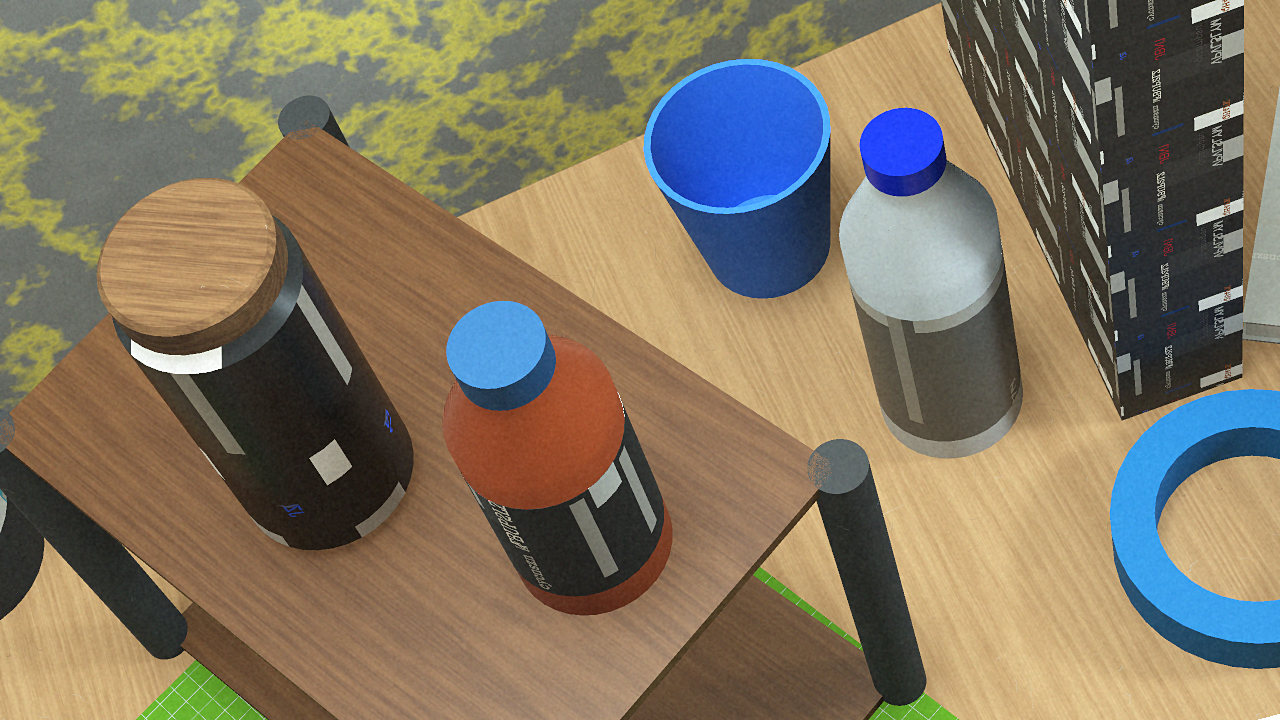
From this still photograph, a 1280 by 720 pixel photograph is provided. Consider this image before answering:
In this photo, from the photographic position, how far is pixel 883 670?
0.940 metres

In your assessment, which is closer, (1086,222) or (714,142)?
(1086,222)

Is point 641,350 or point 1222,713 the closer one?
point 641,350

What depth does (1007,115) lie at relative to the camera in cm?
102.3

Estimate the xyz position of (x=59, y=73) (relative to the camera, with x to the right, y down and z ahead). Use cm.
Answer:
(-29.9, -14.7, 126.3)

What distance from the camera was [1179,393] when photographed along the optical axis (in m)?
1.007

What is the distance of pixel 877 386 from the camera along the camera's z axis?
1005 mm

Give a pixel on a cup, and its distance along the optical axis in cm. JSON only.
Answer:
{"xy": [744, 161], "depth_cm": 108.5}

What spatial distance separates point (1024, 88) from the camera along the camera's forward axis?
958 mm

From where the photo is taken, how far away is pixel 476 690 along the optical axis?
806mm

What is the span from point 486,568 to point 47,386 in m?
0.194

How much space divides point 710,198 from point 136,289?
401mm

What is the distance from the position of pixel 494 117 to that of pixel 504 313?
70.4 cm

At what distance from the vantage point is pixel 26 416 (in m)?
0.901

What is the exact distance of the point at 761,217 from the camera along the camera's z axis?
1.008 metres

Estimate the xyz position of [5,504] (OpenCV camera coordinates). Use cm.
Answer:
(-27.3, 6.2, 105.6)

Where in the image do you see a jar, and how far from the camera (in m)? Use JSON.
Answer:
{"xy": [255, 362], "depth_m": 0.742}

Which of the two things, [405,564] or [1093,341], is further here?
[1093,341]

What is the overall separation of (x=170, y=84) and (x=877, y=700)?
0.552m
